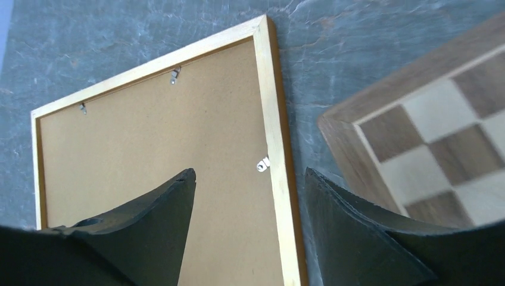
Question: need to line the fingers up with the small metal clip at [175, 71], which way, left or right?
Answer: left

Question: I need to center on the board at [158, 127]. Shift left or right?
Answer: left

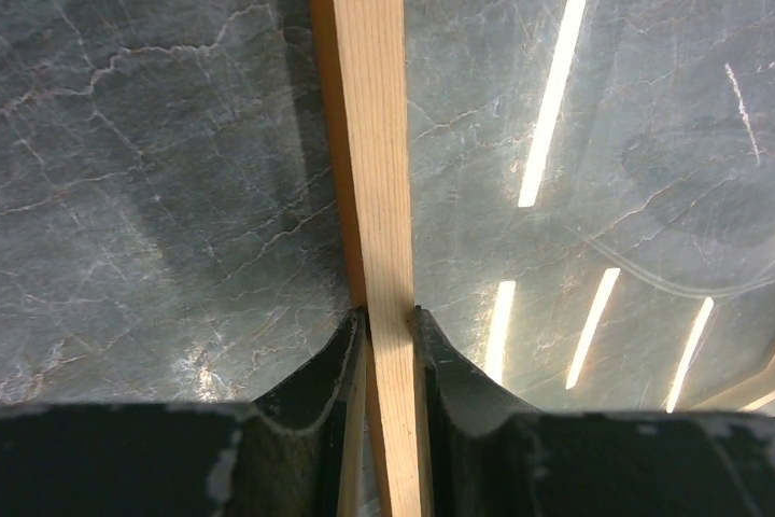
Question: need to line the fingers up with the pane at [653, 108], which way, left or right?
Answer: right

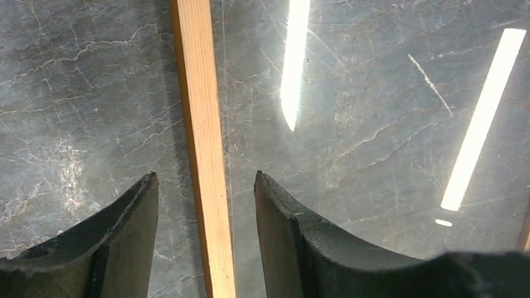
Question: need to line the fingers up with the pane at [350, 127], which way, left or right?
Answer: right

